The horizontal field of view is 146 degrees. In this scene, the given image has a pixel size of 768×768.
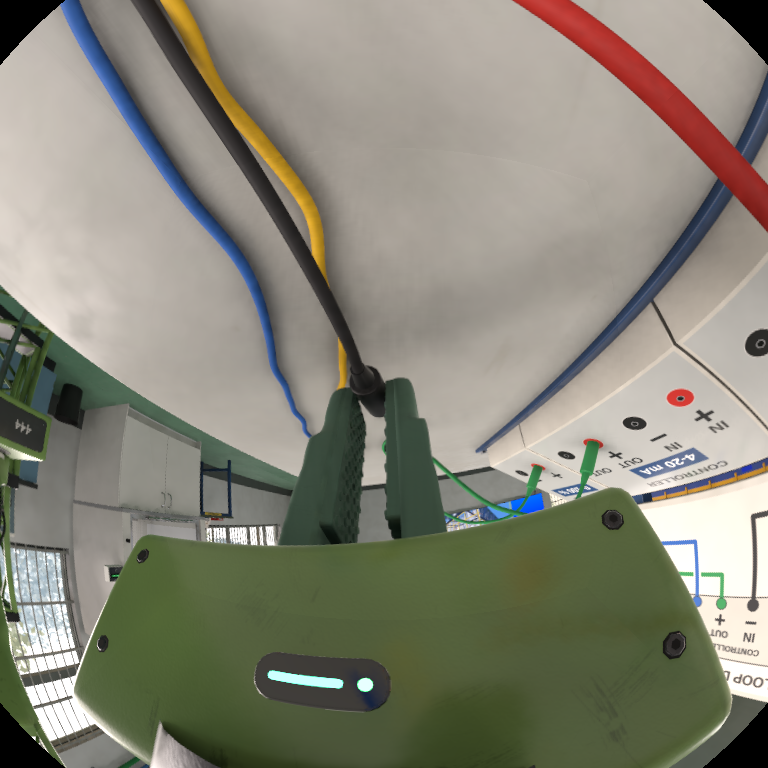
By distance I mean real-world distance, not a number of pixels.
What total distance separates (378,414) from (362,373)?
3.5 centimetres

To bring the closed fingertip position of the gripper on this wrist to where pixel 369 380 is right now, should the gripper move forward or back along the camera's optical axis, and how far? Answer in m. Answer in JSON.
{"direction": "back", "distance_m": 0.035}

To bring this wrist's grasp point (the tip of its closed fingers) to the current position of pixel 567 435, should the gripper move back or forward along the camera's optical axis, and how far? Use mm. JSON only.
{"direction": "forward", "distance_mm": 94}

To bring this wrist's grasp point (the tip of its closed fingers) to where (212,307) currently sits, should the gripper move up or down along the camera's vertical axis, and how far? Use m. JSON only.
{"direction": "up", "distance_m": 0.032}

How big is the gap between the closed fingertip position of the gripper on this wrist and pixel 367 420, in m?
0.111

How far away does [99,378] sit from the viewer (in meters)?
1.446

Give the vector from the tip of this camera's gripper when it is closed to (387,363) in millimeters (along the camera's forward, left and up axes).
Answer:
(19, -6, 13)

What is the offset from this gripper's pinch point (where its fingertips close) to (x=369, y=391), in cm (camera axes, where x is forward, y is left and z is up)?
(-3.3, 0.2, -0.2)

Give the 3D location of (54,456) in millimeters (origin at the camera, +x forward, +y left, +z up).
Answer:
(1376, 2786, -613)

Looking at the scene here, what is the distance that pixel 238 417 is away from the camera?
0.213m

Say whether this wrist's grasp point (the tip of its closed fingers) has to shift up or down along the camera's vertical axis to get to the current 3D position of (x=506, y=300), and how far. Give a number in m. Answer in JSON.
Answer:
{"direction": "up", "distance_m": 0.039}

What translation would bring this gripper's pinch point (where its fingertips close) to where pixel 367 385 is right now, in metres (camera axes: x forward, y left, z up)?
(-0.034, 0.002, 0.001)

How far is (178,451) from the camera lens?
2468 mm

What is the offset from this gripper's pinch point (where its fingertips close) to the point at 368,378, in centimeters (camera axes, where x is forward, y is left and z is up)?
(-3.6, 0.2, 0.3)

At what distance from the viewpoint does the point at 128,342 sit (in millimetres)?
108

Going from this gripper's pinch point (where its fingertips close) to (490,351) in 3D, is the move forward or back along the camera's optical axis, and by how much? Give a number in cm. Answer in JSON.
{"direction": "forward", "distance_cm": 2.1}

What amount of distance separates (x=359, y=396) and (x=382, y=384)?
0.034ft

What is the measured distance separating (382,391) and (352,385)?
0.49 inches

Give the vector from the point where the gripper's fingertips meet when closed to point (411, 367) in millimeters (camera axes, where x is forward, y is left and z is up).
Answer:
(27, -20, 11)

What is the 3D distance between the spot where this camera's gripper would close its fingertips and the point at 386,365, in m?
0.025
